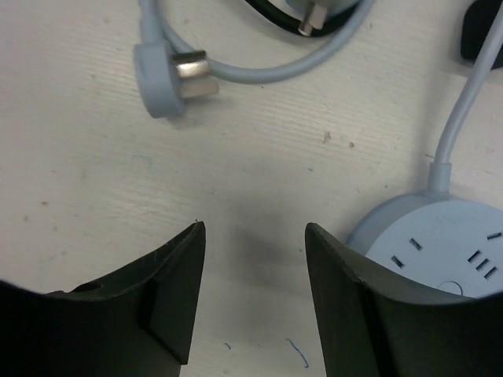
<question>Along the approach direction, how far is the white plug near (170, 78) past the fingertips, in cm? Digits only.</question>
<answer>5.1</answer>
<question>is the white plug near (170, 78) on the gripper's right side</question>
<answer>No.</answer>
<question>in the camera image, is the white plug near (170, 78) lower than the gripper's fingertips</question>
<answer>No.</answer>
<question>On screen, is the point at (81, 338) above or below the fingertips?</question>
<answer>Below.</answer>
